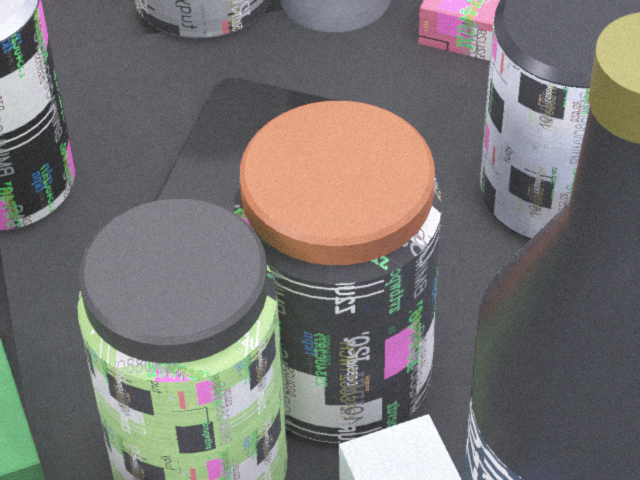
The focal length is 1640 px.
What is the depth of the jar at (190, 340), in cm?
59.2
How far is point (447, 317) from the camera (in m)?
0.73
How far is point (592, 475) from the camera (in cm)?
48.5
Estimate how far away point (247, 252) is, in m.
0.58
